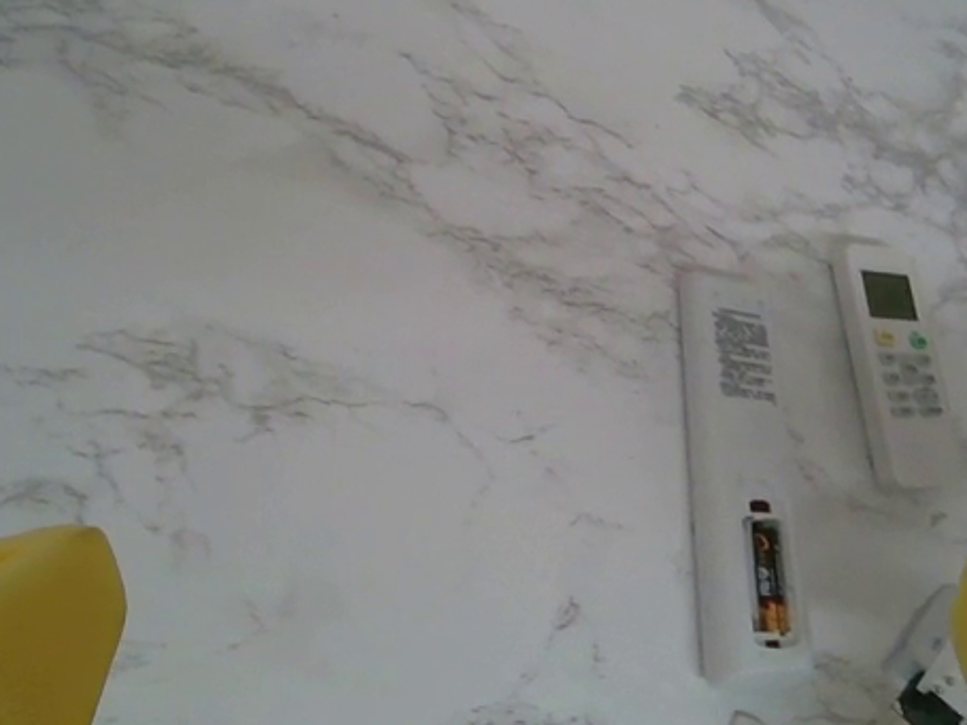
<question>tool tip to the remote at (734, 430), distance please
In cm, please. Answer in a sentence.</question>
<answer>Measured from the fingertips, the remote at (734, 430) is 28.7 cm away.</answer>
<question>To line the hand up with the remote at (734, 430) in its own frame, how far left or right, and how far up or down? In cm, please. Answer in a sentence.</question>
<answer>The sideways and vertical offset from the gripper's axis to the remote at (734, 430) is 8.5 cm right and 15.1 cm down.</answer>
